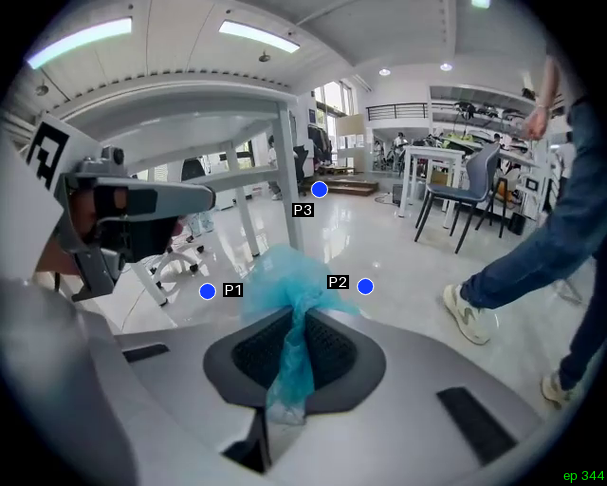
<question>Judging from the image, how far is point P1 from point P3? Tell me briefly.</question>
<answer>~2.92 meters</answer>
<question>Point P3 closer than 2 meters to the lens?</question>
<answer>nope</answer>
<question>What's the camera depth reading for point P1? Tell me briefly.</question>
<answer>Somewhere near 0.76 meters.</answer>
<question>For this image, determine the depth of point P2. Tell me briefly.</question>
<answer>Somewhere near 0.68 meters.</answer>
